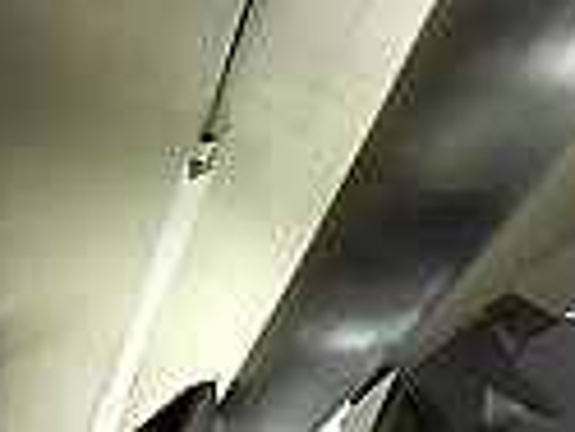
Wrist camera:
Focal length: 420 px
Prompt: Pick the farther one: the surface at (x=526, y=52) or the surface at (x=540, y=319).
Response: surface at (x=540, y=319)

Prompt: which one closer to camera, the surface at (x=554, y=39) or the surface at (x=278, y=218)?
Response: surface at (x=554, y=39)

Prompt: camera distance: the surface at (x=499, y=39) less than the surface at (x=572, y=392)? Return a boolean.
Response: true

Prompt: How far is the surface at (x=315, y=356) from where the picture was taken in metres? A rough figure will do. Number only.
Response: 0.14

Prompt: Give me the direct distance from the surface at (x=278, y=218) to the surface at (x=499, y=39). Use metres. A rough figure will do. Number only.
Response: 0.73

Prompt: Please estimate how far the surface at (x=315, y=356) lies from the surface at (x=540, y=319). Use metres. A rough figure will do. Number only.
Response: 0.35

